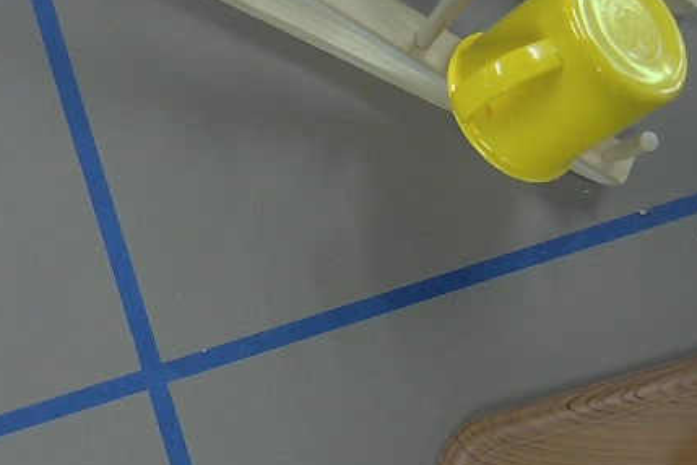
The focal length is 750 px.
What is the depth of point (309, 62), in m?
0.386
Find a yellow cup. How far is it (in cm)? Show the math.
Location: (585, 57)
Edge pixels: (467, 138), (663, 3)
Size in the image = sqrt((663 - 467)^2 + (138 - 3)^2) = 238 px
Real size ≈ 9.3 cm
Depth = focal length * real size / size in the image = 750 * 9.3 / 238 = 29.3 cm
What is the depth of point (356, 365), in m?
0.377
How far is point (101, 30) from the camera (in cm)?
38.0
